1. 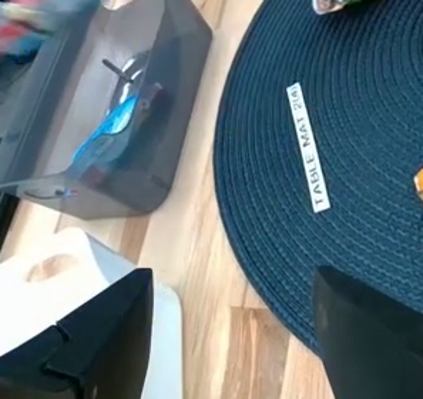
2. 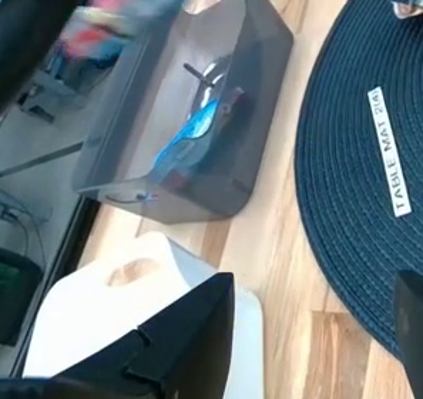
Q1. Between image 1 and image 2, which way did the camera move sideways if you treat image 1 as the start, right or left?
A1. left

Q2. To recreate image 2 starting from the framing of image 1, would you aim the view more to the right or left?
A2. left

